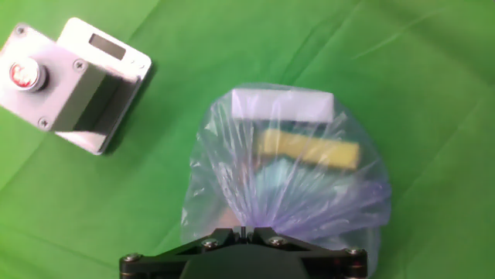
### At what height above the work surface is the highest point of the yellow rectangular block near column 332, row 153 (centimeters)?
8.9 cm

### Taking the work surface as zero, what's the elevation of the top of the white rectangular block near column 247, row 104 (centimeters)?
7.6 cm

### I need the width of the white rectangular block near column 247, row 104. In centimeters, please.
2.9 cm

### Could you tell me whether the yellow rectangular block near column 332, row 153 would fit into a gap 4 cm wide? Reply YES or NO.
YES

